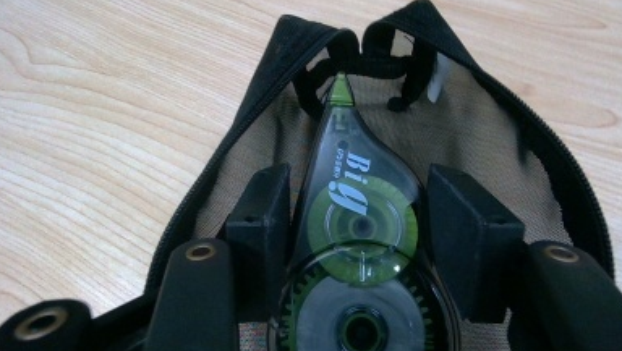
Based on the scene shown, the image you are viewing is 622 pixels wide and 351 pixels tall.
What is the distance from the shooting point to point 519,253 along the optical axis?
0.228 ft

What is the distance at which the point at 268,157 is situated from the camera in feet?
0.603

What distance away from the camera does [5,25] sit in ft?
0.847

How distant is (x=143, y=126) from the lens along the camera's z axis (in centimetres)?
20.2

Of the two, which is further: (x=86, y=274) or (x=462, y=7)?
(x=462, y=7)

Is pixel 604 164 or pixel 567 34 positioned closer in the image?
pixel 604 164

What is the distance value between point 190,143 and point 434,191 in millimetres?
142

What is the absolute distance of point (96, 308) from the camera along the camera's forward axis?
15.9 cm

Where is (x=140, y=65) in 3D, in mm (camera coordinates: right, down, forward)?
(-107, -69, 224)

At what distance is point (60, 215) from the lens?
183mm

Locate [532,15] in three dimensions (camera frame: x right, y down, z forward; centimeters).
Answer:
(13.2, -9.6, 20.4)

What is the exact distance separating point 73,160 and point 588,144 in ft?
0.876

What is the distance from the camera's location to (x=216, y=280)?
61 mm

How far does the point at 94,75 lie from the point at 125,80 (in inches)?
0.90

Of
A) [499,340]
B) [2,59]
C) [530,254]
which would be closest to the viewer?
[530,254]

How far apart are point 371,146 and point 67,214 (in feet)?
0.549

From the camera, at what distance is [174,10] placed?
0.800 feet

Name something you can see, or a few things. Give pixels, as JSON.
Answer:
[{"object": "clear correction tape dispenser", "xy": [353, 227]}, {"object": "black zip pouch", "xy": [272, 78]}]
